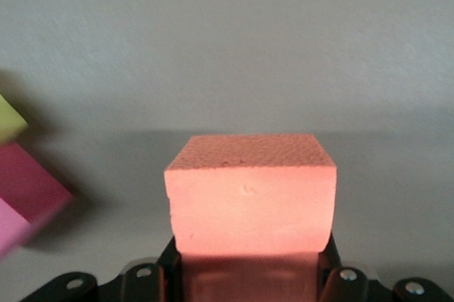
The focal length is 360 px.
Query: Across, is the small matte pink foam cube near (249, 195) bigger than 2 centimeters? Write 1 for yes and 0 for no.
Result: 1
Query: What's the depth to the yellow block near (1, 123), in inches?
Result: Looks like 9.6 inches.
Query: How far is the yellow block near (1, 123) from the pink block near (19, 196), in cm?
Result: Around 5.4 centimeters, point to point.
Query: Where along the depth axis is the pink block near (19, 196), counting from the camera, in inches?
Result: The depth is 9.1 inches.
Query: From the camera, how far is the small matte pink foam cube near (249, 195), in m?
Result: I'd say 0.121 meters.
